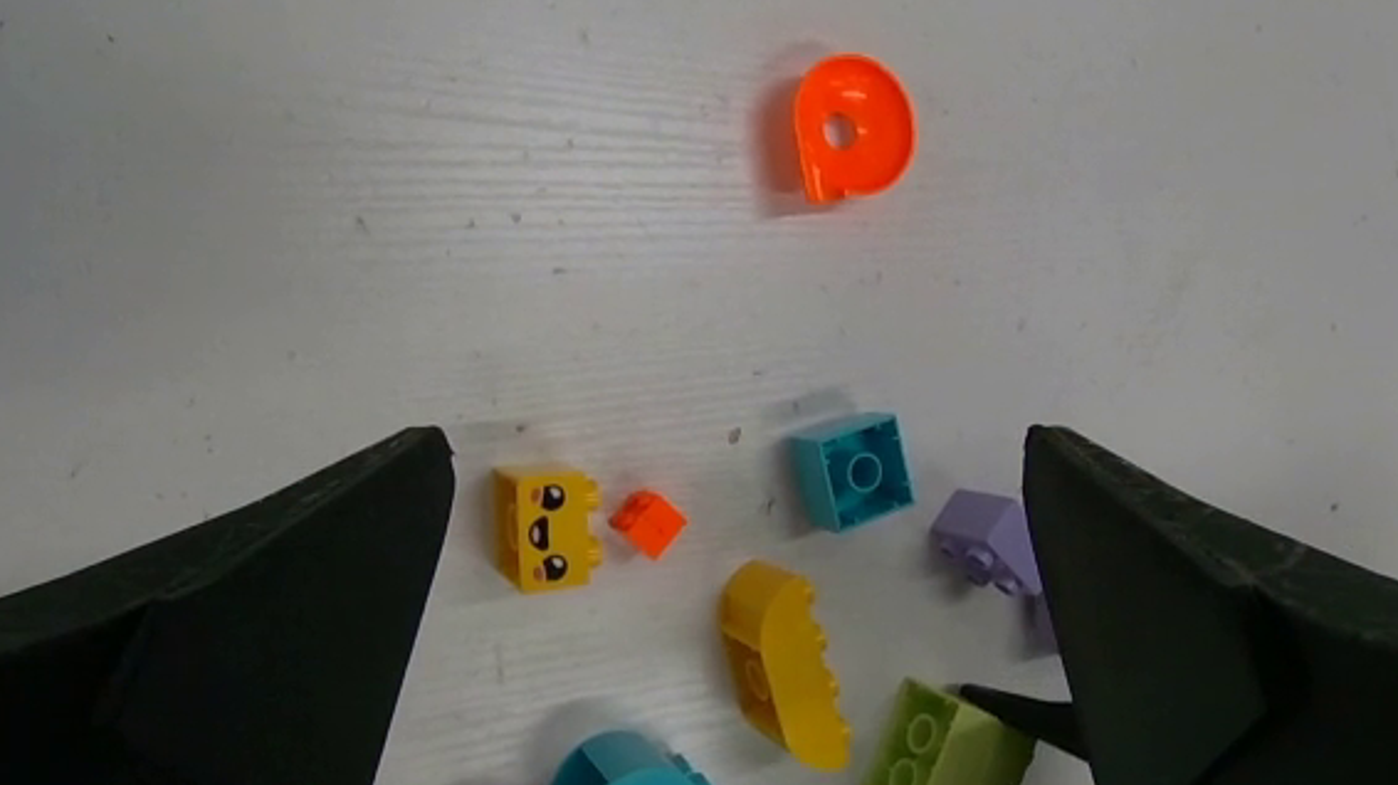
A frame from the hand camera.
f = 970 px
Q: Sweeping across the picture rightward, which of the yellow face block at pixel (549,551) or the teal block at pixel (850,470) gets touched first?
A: the yellow face block
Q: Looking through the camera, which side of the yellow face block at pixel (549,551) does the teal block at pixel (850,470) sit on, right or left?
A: right
